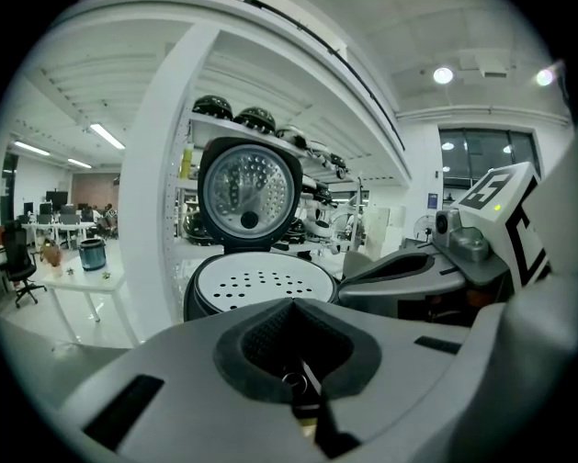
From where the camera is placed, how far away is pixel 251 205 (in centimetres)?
34.2

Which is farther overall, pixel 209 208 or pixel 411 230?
pixel 411 230

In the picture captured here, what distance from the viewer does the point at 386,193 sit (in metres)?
3.84

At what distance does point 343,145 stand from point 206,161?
9.975 ft

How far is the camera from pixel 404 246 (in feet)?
10.60

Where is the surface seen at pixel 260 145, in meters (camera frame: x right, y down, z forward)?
(-0.067, -0.200, 0.290)

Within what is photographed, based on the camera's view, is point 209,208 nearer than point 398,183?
Yes

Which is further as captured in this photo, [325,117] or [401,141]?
[401,141]

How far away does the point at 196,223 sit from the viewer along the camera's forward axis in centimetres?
86.7

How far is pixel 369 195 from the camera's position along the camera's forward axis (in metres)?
4.32

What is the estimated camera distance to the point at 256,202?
1.137 feet

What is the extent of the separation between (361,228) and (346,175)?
334.6 cm

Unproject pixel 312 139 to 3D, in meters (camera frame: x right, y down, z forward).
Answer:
(0.470, -1.842, 2.441)

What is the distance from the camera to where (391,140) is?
186.3 centimetres

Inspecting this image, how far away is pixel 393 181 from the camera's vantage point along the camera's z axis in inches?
140.11

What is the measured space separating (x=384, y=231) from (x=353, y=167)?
2.10 meters

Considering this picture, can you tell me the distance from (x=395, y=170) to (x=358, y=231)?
2207mm

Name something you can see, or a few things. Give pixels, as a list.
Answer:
- open cooker [261,282]
